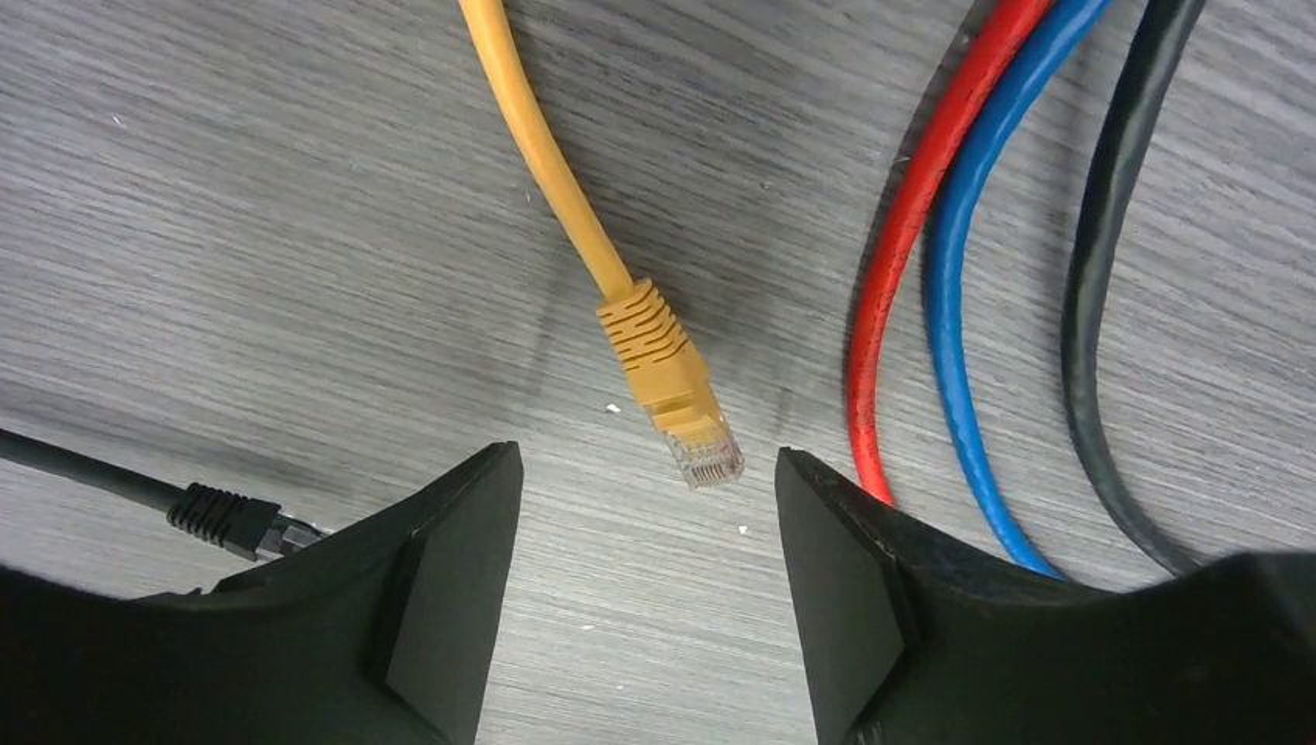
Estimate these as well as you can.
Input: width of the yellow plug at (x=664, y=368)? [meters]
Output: about 0.014 metres
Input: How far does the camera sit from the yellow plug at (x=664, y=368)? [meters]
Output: about 0.125 metres
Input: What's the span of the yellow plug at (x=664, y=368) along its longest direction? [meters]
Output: about 0.042 metres
